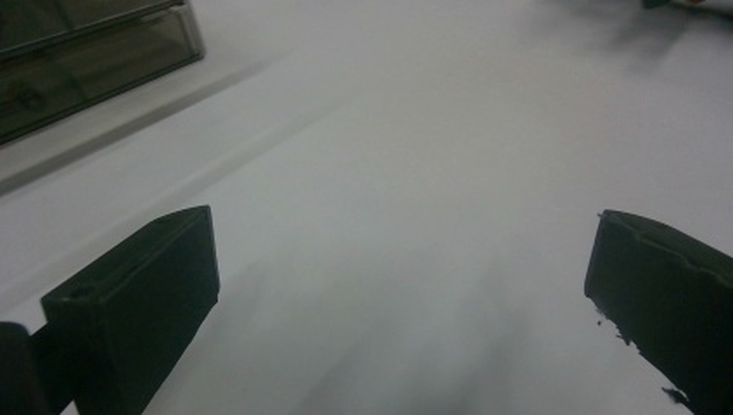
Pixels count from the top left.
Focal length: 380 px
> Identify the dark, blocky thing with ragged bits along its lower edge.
A gripper finger
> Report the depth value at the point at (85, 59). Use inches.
8.3 inches.
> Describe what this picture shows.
Two dark gripper fingers are open over a mostly bare white surface, with part of a dark, see-through-looking object with a pale edge at the top left and a bit of something dark at the top right.
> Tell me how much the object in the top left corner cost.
The photo doesn't show what that object cost, so I can't tell.
